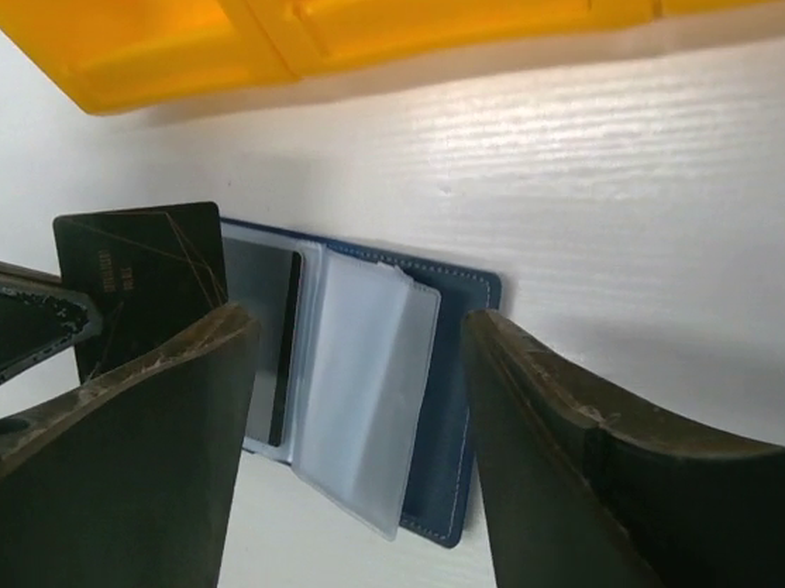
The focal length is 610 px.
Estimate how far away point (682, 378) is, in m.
0.192
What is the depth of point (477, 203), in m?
0.222
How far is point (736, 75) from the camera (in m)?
0.180
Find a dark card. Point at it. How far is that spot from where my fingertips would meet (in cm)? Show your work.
Where the fingertips would meet: pixel (357, 323), depth: about 14.9 cm
Dark card: pixel (144, 282), depth: about 21.4 cm
Forward = object depth - fingertip depth = 21.4 - 14.9 = 6.5 cm
Right of the fingertips: about -7.6 cm
Down from the fingertips: about -0.6 cm
Total distance = sqrt(forward^2 + right^2 + down^2) = sqrt(6.5^2 + (-7.6)^2 + (-0.6)^2) = 10.0 cm
